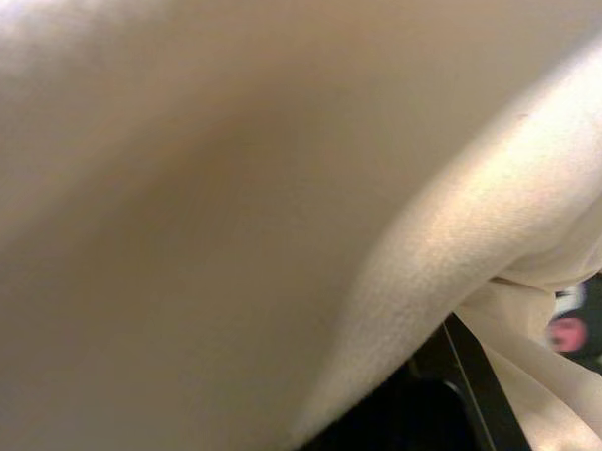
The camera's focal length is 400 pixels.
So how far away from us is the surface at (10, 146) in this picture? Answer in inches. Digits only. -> 2.7
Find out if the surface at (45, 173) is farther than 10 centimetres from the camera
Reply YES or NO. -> NO.
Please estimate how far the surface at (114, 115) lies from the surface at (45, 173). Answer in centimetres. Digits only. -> 4.1
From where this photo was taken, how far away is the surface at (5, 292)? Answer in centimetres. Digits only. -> 7.1
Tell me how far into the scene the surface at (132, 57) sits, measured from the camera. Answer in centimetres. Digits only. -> 7.3
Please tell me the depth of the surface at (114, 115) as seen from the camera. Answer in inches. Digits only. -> 4.4
